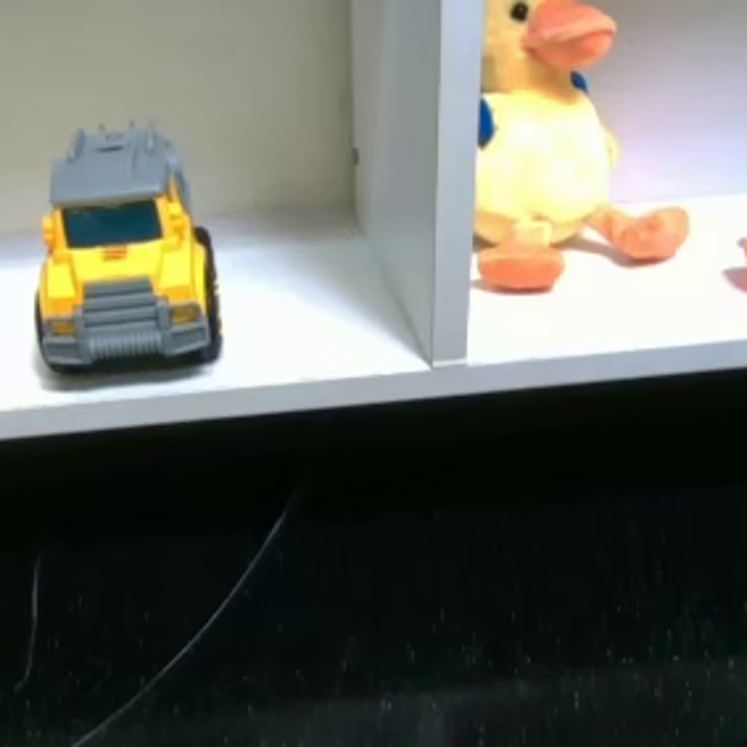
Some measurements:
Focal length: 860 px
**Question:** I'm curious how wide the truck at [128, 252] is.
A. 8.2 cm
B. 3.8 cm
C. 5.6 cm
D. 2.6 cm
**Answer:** C

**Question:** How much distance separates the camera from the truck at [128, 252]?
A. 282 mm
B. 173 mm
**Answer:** A

